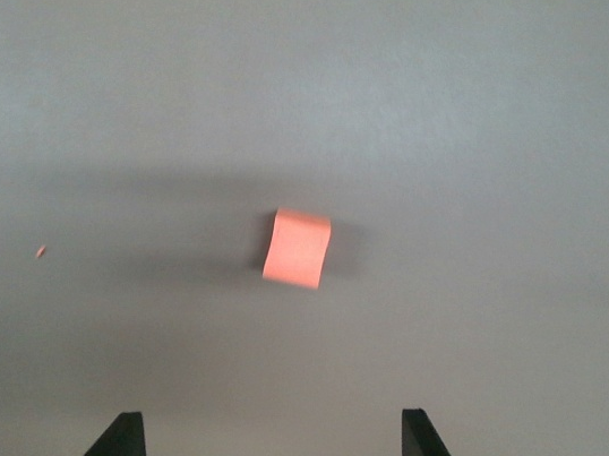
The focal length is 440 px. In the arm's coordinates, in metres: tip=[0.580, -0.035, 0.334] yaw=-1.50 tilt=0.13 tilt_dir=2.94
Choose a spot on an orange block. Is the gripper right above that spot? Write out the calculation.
Orange block: at (301, 234)
Going straight down, the gripper lands at: (299, 247)
Gap right in the image ≈ 0.003 m
Gap up in the image ≈ 0.013 m
Image right, in the arm's axes = (cos(yaw), sin(yaw)) = (cos(-1.50), sin(-1.50)) = (0.071, -0.997)
Image up, in the arm's axes = (-sin(yaw), cos(yaw)) = (0.997, 0.071)
Move = gap right · image right + gap up · image up = 0.003 · (0.071, -0.997) + 0.013 · (0.997, 0.071) = (0.013, -0.002) m
New position = tip + move = (0.580, -0.035) + (0.013, -0.002) = (0.593, -0.037) m
Length of the move = √(0.013² + (-0.002)²) = 0.013 m
Lined up (within 0.02 m)? 0.013 < 0.02, so yes
